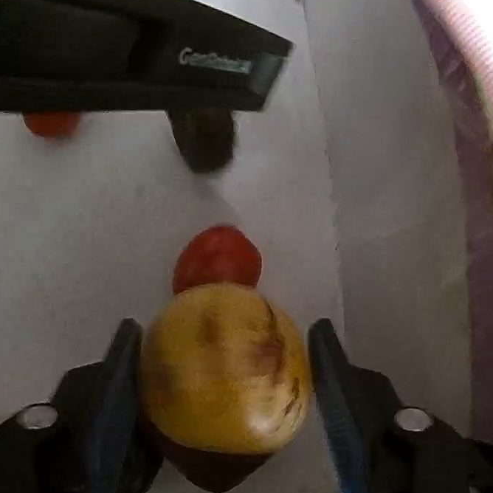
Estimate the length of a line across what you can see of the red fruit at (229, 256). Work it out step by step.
Real span ~ 3.4 cm
Edge pixels: (176, 261), (259, 254)
Span in the image = sqrt((259 - 176)**2 + (261 - 254)**2) = 83 px
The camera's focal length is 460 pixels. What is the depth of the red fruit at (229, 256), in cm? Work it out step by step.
Depth = focal length * real span / span in the image = 460 * 3.4 / 83 = 18.8 cm
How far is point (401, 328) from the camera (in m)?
0.140
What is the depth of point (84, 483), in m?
0.064
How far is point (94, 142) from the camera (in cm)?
21.9
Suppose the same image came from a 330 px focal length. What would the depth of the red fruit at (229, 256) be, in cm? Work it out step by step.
Depth = focal length * real span / span in the image = 330 * 3.4 / 83 = 13.5 cm
